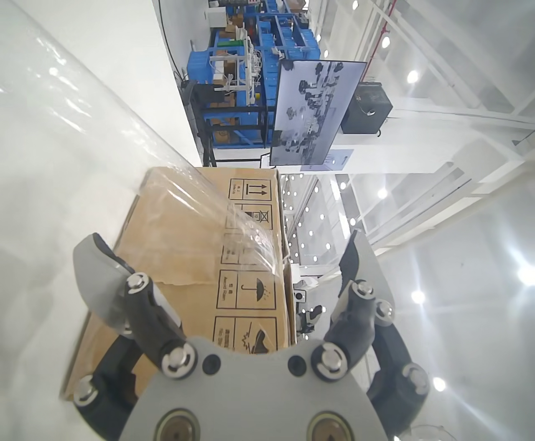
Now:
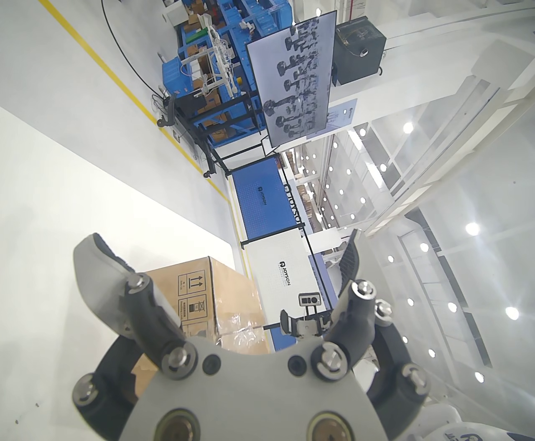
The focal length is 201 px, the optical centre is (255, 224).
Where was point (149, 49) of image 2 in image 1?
[185, 31]
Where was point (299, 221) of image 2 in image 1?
hidden
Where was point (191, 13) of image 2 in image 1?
[230, 23]
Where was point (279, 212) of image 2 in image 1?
hidden
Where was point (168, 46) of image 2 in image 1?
[200, 40]
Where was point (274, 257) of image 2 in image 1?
hidden
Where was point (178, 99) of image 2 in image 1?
[198, 85]
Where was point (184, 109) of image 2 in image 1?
[201, 96]
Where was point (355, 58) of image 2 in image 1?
[362, 115]
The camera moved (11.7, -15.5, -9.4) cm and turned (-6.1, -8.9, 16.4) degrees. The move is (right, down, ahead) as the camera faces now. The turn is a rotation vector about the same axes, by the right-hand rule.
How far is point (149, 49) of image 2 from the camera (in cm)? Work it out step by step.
Same point in image 1: (185, 31)
Lens distortion: too large to triangulate
Depth by eye ≈ 227.8 cm
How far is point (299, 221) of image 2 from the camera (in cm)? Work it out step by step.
Same point in image 1: hidden, so can't triangulate
Depth by eye ≈ 337.9 cm
